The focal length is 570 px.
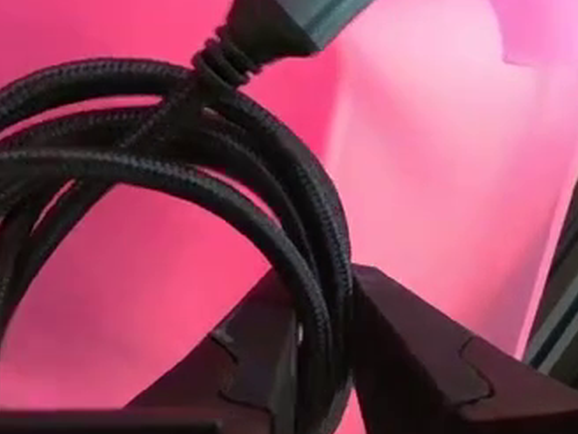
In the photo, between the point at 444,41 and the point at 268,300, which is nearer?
the point at 268,300

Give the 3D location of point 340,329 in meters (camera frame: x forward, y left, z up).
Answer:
(0.096, -0.009, -0.018)

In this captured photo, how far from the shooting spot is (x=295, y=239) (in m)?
0.096

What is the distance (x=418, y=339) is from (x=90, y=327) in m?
0.096

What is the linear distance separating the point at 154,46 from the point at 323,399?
8.5cm

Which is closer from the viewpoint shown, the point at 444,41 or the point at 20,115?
the point at 20,115

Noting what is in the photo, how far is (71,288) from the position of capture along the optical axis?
0.137 metres

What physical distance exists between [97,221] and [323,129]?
0.064 m

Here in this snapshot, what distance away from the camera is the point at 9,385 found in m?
0.137

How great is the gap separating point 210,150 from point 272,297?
2.6 centimetres

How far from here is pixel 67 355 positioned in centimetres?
14.2

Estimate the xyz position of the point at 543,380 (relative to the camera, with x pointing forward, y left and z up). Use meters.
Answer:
(0.065, -0.028, -0.018)

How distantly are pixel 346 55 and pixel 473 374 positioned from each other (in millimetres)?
106

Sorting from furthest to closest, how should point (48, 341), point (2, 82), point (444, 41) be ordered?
point (444, 41) > point (48, 341) > point (2, 82)

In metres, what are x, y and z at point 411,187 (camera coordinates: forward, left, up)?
(0.175, -0.037, 0.009)

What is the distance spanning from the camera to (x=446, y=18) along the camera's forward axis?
157 mm

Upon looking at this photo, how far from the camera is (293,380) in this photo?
0.085m

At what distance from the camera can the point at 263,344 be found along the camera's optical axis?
7.3cm

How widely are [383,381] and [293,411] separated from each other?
0.016 meters

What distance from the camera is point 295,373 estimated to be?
0.278 feet

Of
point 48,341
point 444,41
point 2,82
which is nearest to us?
point 2,82

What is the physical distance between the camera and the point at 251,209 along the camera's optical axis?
8.7 cm

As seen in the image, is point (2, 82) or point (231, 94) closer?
point (231, 94)
